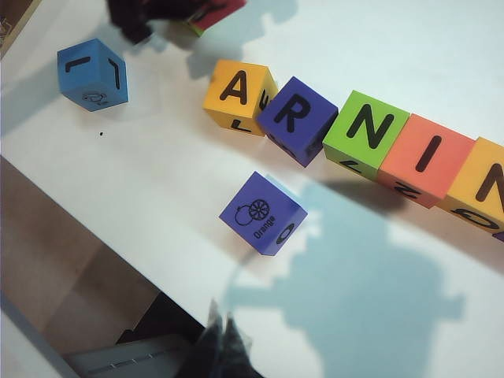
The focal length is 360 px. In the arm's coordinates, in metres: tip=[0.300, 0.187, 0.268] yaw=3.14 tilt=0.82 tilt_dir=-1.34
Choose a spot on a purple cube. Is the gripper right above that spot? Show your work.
Purple cube: pixel (264, 216)
Spot straight below the gripper: (315, 293)
Offset right in the image ≈ -0.035 m
Offset up in the image ≈ 0.063 m
Image right, in the arm's axes = (cos(yaw), sin(yaw)) = (cos(3.14), sin(3.14)) = (-1.000, 0.002)
Image up, in the arm's axes = (-sin(yaw), cos(yaw)) = (-0.002, -1.000)
Move = offset right × image right + offset up × image up = -0.035 × (-1.000, 0.002) + 0.063 × (-0.002, -1.000) = (0.035, -0.063) m
New position = tip + move = (0.300, 0.187) + (0.035, -0.063) = (0.335, 0.124) m
Length of the move = √(0.035² + (-0.063)²) = 0.072 m
Lined up (within 0.02 m)? 0.072 ≥ 0.02, so no
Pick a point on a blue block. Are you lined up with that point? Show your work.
Blue block: pixel (91, 72)
Spot straight below the gripper: (315, 293)
Offset right in the image ≈ -0.223 m
Offset up in the image ≈ 0.220 m
Image right, in the arm's axes = (cos(yaw), sin(yaw)) = (cos(3.14), sin(3.14)) = (-1.000, 0.002)
Image up, in the arm's axes = (-sin(yaw), cos(yaw)) = (-0.002, -1.000)
Move = offset right × image right + offset up × image up = -0.223 × (-1.000, 0.002) + 0.220 × (-0.002, -1.000) = (0.223, -0.220) m
New position = tip + move = (0.300, 0.187) + (0.223, -0.220) = (0.523, -0.033) m
Length of the move = √(0.223² + (-0.220)²) = 0.313 m
Lined up (within 0.02 m)? 0.313 ≥ 0.02, so no
